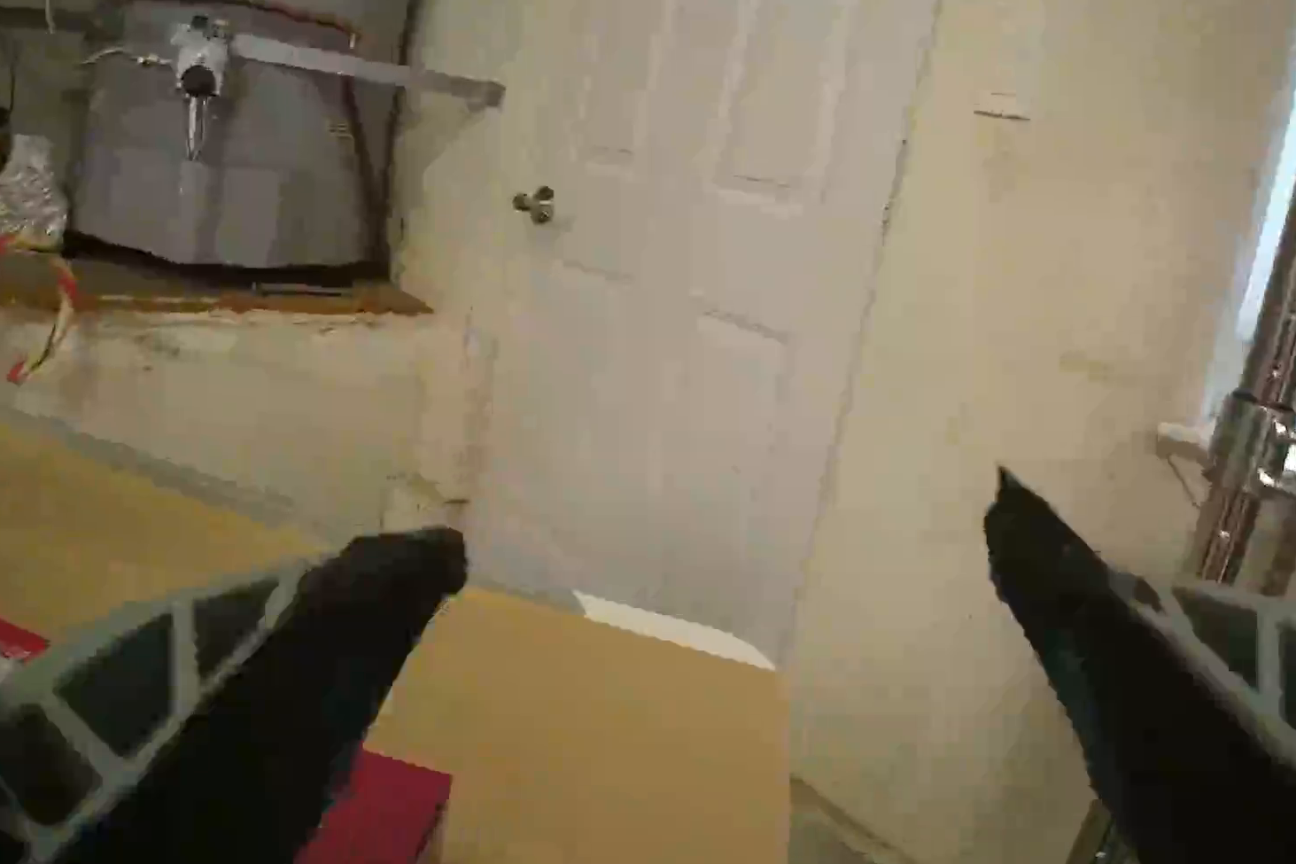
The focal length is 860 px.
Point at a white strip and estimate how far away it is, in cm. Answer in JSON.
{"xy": [618, 615], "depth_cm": 46.8}
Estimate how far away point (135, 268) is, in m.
1.496
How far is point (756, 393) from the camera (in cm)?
126.6
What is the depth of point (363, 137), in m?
1.750
